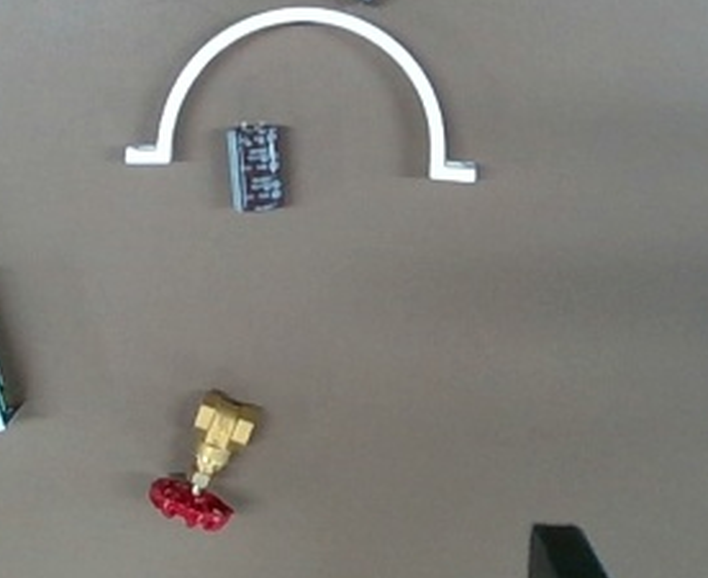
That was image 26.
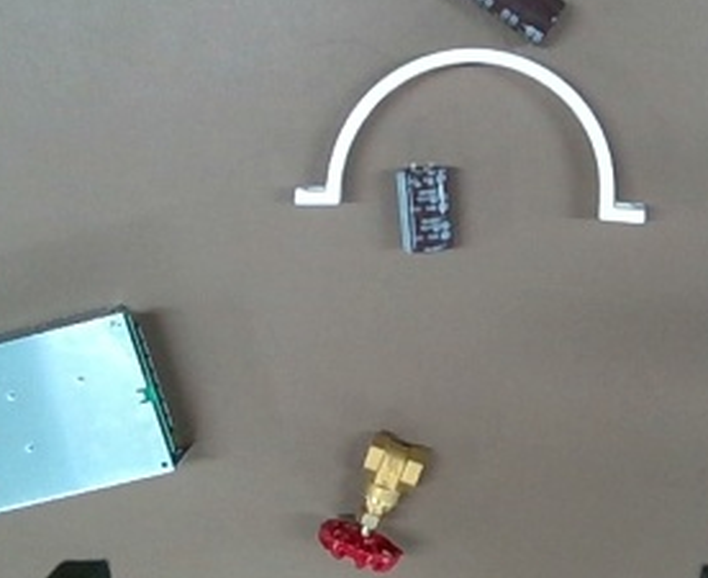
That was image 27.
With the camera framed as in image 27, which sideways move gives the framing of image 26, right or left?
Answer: Right
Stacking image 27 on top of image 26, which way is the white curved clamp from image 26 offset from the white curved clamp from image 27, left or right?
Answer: Left
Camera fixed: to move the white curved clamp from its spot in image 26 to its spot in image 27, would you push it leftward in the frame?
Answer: No
